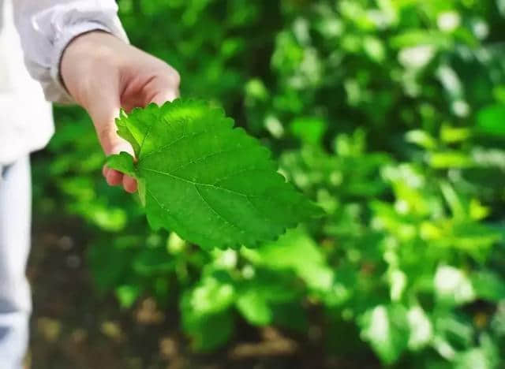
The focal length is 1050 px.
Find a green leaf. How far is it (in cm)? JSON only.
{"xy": [207, 177], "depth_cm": 81.3}
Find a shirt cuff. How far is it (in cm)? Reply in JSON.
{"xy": [58, 55], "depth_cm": 101.2}
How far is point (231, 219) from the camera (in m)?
0.812
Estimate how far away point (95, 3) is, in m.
1.017
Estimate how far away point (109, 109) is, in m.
0.933
